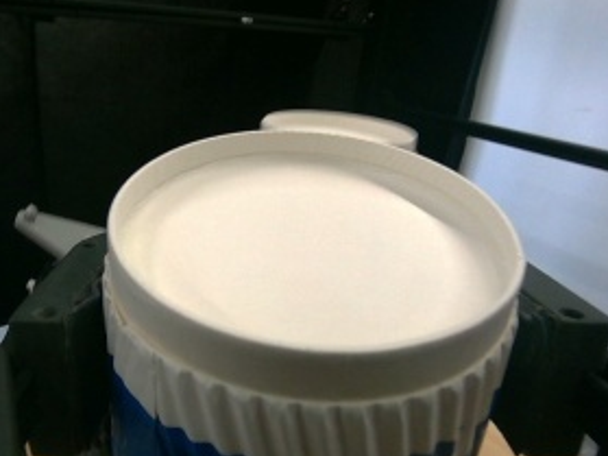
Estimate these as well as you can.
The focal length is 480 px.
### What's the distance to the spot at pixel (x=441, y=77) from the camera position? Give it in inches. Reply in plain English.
From where the picture was taken, the spot at pixel (x=441, y=77) is about 57.9 in away.

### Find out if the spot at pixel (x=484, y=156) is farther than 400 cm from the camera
nope

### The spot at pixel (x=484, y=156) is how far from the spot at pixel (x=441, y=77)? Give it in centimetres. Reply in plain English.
Measured point to point, the spot at pixel (x=441, y=77) and the spot at pixel (x=484, y=156) are 48.4 cm apart.

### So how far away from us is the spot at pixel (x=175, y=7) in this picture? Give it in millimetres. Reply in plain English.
The spot at pixel (x=175, y=7) has a depth from the camera of 1141 mm.

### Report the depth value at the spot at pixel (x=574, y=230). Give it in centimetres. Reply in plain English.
Relative to the camera, the spot at pixel (x=574, y=230) sits at a depth of 168.1 cm.

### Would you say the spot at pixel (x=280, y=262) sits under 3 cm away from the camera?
nope

